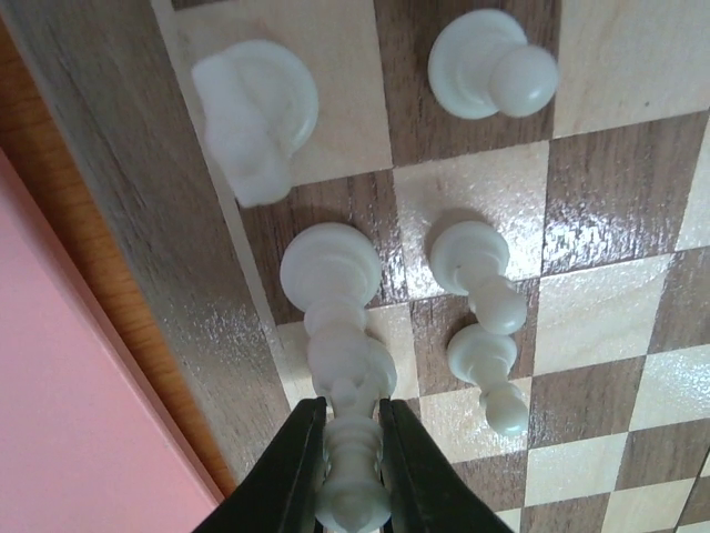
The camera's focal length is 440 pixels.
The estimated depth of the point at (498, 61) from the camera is 54 millimetres.
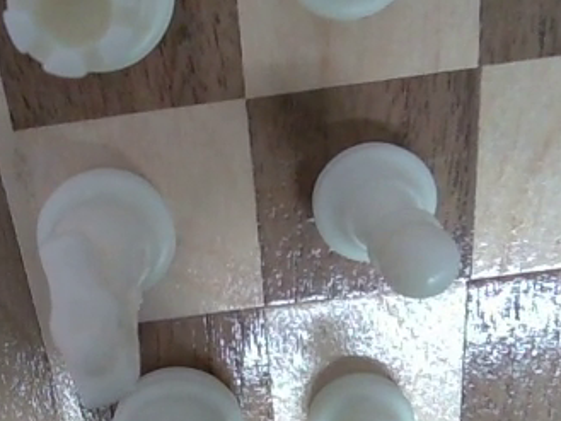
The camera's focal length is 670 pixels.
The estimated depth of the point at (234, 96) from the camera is 85 millimetres.
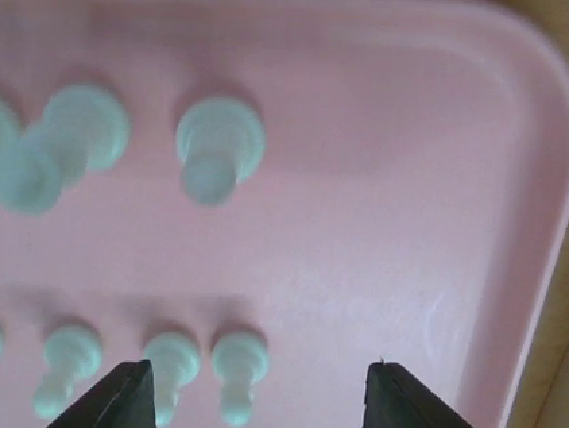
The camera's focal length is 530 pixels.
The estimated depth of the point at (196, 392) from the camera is 151 millimetres.
